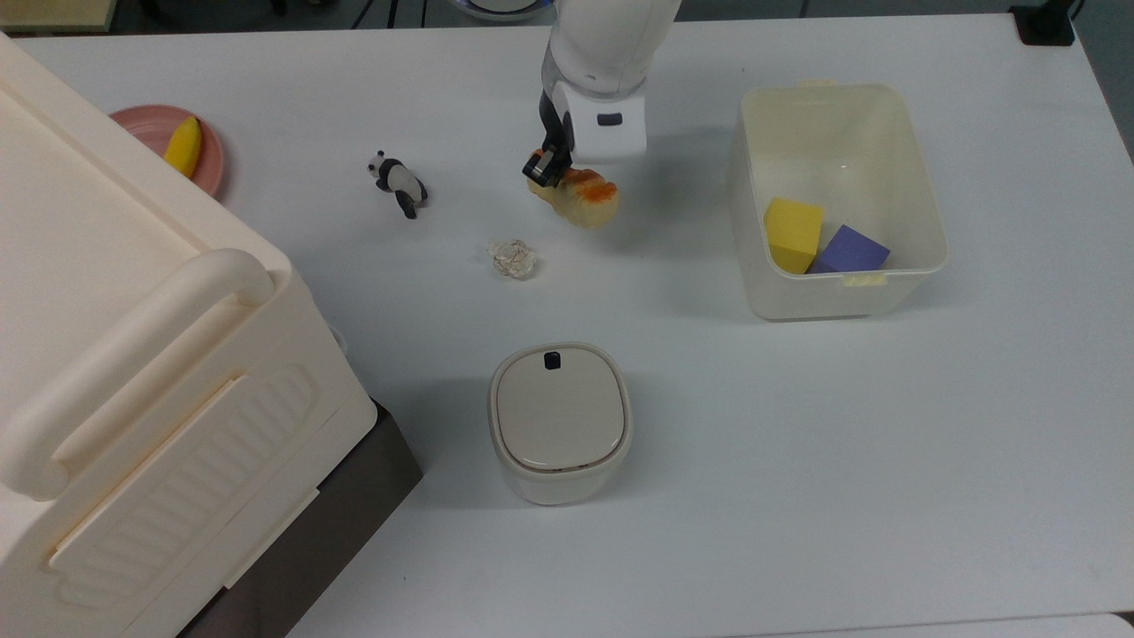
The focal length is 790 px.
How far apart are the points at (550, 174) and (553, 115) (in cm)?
7.5
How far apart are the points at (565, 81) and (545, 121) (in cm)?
8.7
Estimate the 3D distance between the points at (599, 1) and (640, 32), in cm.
3.9
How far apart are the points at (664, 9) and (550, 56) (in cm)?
12.4
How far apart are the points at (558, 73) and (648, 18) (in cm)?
11.1
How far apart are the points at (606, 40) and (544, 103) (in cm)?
14.1
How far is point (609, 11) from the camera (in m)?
0.563
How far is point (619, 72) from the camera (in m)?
0.631
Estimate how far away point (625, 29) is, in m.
0.576
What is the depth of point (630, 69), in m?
0.632
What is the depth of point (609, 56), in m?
0.605
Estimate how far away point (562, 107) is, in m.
0.672
